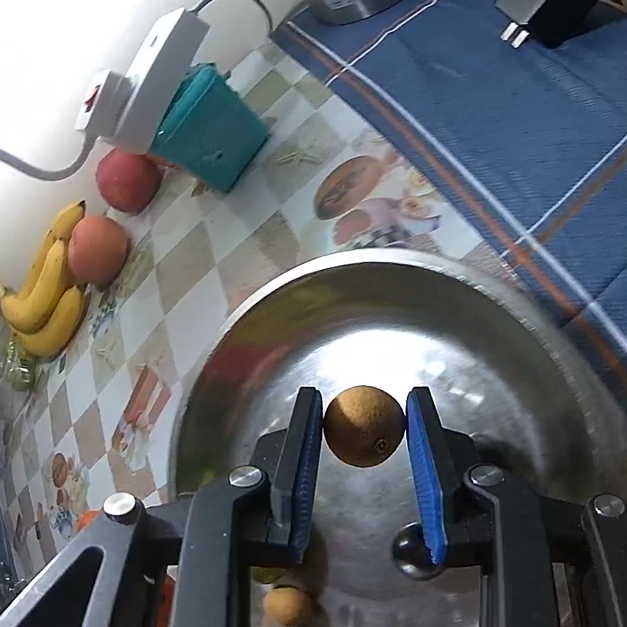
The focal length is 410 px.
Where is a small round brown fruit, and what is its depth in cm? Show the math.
Pixel: (362, 425)
Edges: (338, 459), (387, 393)
Apparent size = √((387 − 338)² + (459 − 393)²) = 82 px
True size ≈ 2.6 cm
Distance = focal length × true size ÷ apparent size = 410 × 2.6 ÷ 82 = 13.0 cm
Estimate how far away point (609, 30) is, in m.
0.204
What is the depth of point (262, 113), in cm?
35.4
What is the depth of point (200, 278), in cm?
30.8
